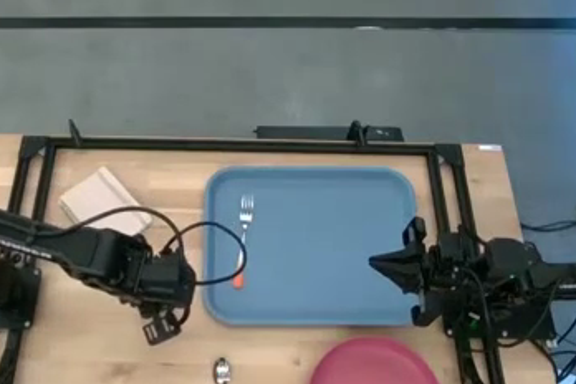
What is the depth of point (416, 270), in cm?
83.2
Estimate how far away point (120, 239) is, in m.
0.705
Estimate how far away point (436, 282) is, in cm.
84.6
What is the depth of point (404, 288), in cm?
86.5
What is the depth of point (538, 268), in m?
0.865
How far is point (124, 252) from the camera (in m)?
0.712
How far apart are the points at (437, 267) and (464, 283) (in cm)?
5.4
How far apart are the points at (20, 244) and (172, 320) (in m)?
0.271
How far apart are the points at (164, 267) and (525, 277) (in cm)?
58.3
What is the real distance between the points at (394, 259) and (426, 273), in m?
0.054
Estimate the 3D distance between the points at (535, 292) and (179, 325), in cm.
57.7
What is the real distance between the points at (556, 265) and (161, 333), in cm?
66.0
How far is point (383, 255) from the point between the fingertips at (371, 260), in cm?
2.0
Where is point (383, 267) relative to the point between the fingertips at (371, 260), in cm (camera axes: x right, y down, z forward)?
1.6, 1.0, -1.0
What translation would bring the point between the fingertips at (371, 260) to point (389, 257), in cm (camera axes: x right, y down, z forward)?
2.9, -0.6, -0.3
